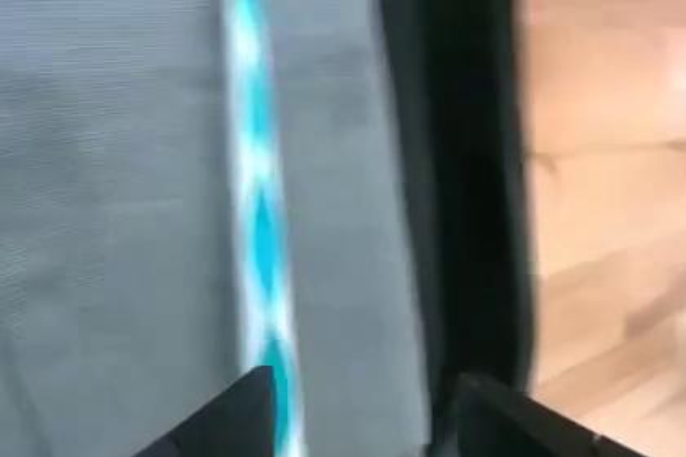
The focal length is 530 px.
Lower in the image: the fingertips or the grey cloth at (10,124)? the fingertips
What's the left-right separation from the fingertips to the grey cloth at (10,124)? left: 8.2 centimeters
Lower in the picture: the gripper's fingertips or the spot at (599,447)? the spot at (599,447)
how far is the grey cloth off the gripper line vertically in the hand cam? up: 5.2 centimeters
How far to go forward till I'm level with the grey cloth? 3.2 centimeters
